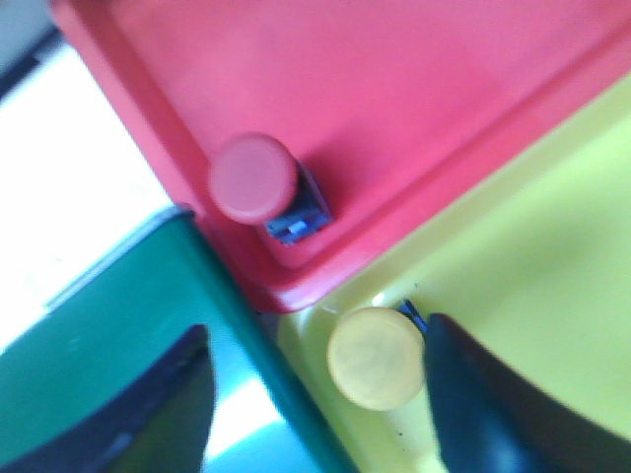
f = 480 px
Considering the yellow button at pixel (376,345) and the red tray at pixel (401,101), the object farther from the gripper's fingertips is the red tray.
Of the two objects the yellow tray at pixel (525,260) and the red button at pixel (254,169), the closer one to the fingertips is the red button.
